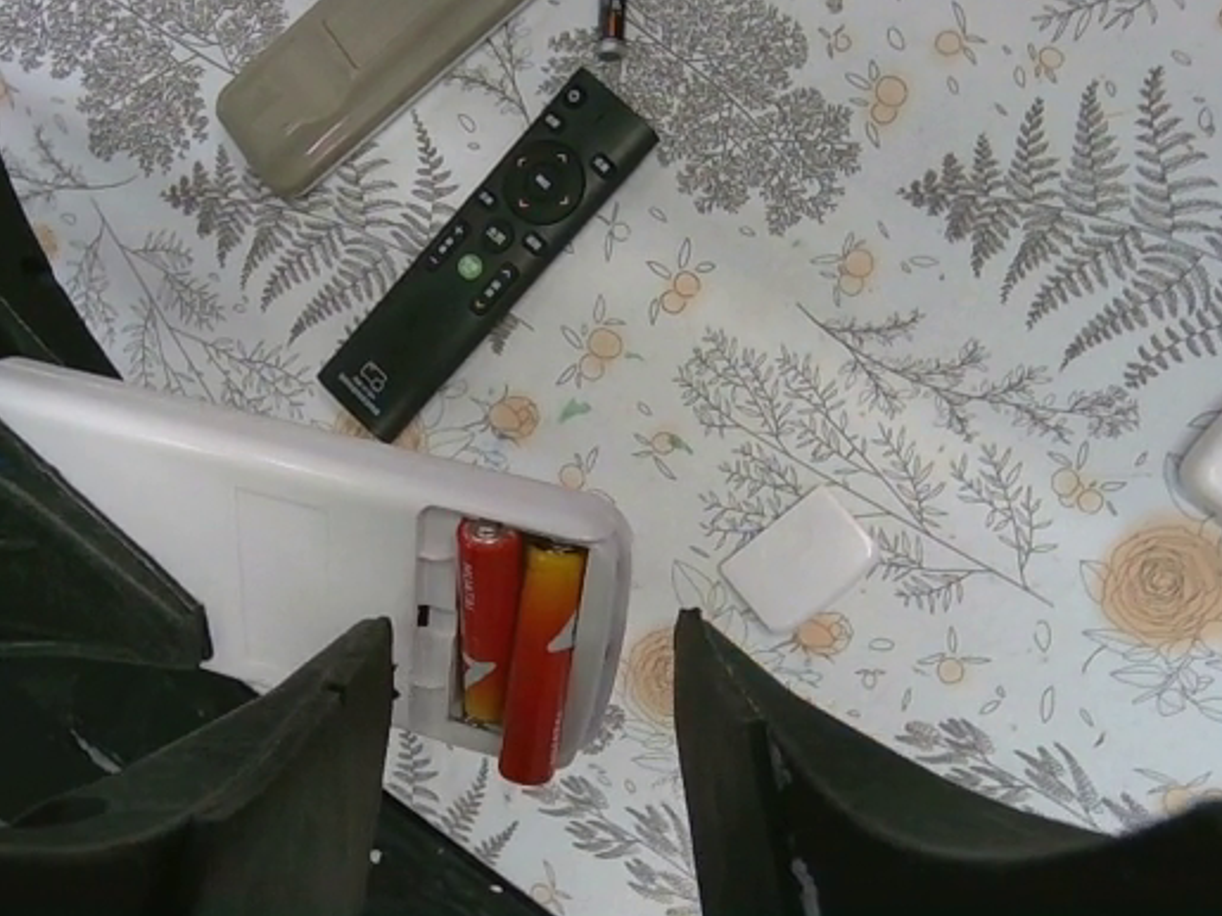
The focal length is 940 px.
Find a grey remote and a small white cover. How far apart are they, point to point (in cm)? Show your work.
Grey remote: pixel (376, 34), depth ~ 33.5 cm
Small white cover: pixel (798, 563), depth ~ 33.9 cm
Gap across the image ~ 24.5 cm
Depth gap = 33.9 - 33.5 = 0.4 cm
Distance = sqrt(gap across the image**2 + depth gap**2) = sqrt(24.5**2 + 0.4**2) = 24.5 cm
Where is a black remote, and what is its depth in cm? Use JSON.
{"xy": [487, 247], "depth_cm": 33.9}
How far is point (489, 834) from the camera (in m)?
0.371
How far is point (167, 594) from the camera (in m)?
0.173
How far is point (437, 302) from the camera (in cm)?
34.5
